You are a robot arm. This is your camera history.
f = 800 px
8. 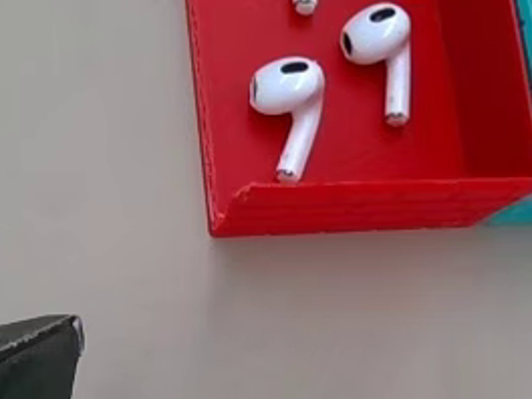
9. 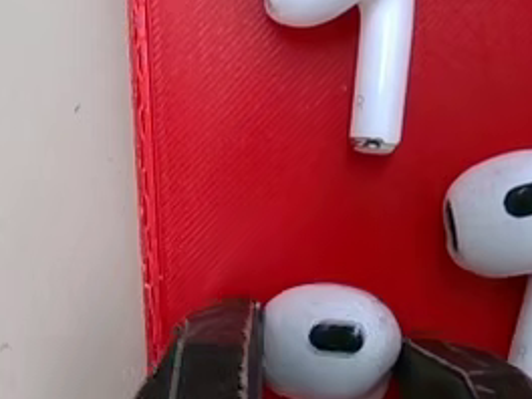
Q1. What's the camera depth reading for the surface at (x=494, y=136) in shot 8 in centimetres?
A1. Maybe 20.1 cm.

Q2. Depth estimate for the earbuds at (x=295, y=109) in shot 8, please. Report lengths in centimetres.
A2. Roughly 19.7 cm from the viewpoint.

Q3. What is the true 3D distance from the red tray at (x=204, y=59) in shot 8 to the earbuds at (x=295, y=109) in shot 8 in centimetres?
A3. Roughly 2.6 cm in a straight line.

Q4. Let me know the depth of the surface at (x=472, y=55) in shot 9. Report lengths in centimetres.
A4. 10.2 cm.

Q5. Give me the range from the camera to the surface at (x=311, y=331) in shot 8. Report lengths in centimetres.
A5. It's roughly 18.8 cm from the lens.

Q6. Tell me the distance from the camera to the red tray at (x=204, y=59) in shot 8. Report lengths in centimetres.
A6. That's 20.3 cm.

